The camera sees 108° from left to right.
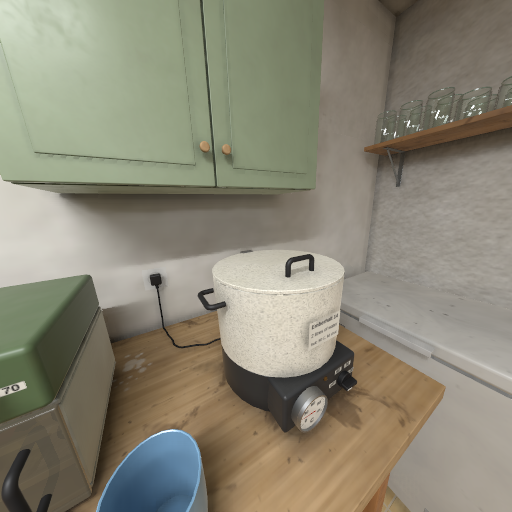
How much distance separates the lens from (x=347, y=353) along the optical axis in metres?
0.444

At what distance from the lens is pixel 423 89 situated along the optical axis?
3.280 ft

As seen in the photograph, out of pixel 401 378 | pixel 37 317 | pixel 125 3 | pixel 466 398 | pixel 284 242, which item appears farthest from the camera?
pixel 284 242

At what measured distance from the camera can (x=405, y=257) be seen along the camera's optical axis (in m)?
1.191

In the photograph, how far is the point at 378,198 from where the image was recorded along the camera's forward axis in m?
1.273

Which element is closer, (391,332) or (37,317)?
(37,317)

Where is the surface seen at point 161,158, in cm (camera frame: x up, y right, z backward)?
(22.1, -21.5, -42.2)

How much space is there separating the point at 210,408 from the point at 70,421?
25.3cm

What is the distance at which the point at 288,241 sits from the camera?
984mm

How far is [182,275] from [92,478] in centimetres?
52.2

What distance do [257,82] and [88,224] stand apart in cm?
63.6

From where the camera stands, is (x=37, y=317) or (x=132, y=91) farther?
(x=132, y=91)

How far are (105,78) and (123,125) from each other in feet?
0.252

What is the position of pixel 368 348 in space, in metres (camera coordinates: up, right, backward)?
(-0.294, 0.357, -0.590)

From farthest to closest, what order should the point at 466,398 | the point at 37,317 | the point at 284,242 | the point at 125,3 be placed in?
the point at 284,242 > the point at 466,398 > the point at 125,3 > the point at 37,317

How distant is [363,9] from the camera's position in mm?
924

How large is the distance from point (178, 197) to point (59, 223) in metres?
0.338

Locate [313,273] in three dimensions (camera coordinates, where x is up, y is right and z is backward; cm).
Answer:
(-3.9, 12.7, -41.1)

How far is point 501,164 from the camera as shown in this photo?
0.824m

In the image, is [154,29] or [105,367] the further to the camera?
[105,367]

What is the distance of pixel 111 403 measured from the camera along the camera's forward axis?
447 millimetres

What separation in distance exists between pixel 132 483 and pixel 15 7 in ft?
2.372

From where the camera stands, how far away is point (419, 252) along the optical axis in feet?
3.690
